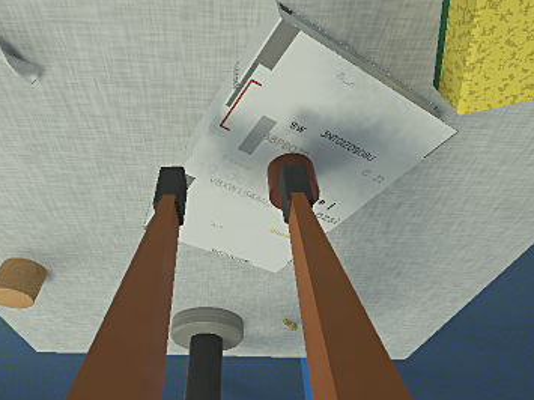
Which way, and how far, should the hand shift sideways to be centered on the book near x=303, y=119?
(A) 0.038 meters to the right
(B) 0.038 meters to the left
(A) 0.038 meters to the right
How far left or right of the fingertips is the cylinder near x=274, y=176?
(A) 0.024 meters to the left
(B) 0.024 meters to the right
(B) 0.024 meters to the right
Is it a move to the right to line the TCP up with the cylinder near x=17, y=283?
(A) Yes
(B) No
(B) No
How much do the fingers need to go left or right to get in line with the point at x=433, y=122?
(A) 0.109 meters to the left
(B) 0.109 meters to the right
(B) 0.109 meters to the right
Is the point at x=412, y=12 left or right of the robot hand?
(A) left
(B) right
(B) right
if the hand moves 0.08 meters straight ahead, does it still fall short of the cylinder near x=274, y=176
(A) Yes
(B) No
(B) No
